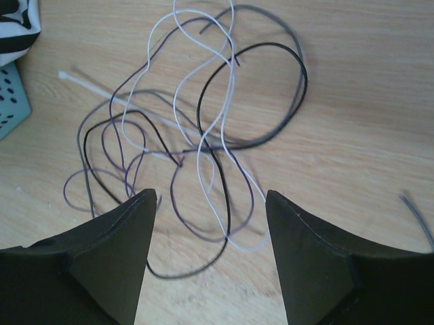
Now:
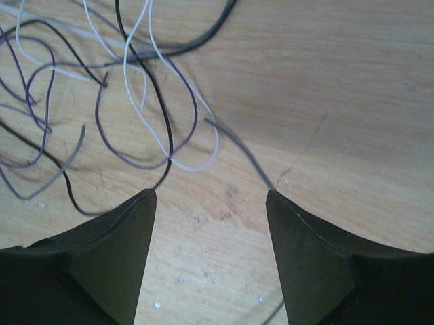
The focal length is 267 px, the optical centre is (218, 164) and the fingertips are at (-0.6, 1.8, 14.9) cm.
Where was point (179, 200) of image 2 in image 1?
[231, 271]
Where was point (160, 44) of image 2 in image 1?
[228, 139]
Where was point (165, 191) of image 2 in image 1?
[220, 260]
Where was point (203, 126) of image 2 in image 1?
[258, 212]
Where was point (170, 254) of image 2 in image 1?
[218, 317]
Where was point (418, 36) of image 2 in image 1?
out of view
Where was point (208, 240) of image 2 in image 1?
[253, 312]
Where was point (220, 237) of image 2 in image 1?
[264, 312]
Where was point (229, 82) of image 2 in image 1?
[284, 178]
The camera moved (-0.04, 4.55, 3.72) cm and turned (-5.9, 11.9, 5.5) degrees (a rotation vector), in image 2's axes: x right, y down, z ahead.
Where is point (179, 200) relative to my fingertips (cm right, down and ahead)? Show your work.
Match in image 1: (231, 271)
Lens distortion: small
Corrected for the turn = (231, 271) rotated by (5.9, -11.9, -5.5) degrees = (184, 242)
Shift in y = 242 - 200 = 42 px
Pixels from centre = 242 - 164 = 78 px
Depth = (focal length × move down - pixels from centre × move ahead) / shift = (267 × 4.55 - 78 × 3.72) / 42 = (1214.85 - 290.16) / 42 = 924.69 / 42 = 22.0 cm
Right of the camera = (x - centre x) × depth / focal length = (179 - 218) × 22.0 / 267 = -3.2 cm
Down from the camera = (y - centre y) × depth / focal length = (200 - 164) × 22.0 / 267 = 3.0 cm
Offset = (right, down, depth) - fingertips = (-3.2, 3.0, 22.0) - (-0.6, 1.8, 14.9) = (-2.6, 1.2, 7.1) cm
Is that point where the fingertips would close? no
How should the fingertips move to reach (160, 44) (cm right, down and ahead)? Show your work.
Match in image 1: (228, 139)
Lens distortion: small
Corrected for the turn = (228, 139) rotated by (5.9, -11.9, -5.5) degrees = (168, 112)
Shift in y = 112 - 44 = 68 px
Pixels from centre = 112 - 164 = -52 px
Depth = (focal length × move down - pixels from centre × move ahead) / shift = (267 × 4.55 - (-52) × 3.72) / 68 = (1214.85 - (-193.44)) / 68 = 1408.29 / 68 = 20.7 cm
Right of the camera = (x - centre x) × depth / focal length = (160 - 218) × 20.7 / 267 = -4.5 cm
Down from the camera = (y - centre y) × depth / focal length = (44 - 164) × 20.7 / 267 = -9.3 cm
Offset = (right, down, depth) - fingertips = (-4.5, -9.3, 20.7) - (-0.6, 1.8, 14.9) = (-3.9, -11.1, 5.8) cm
Is that point where the fingertips would close? no
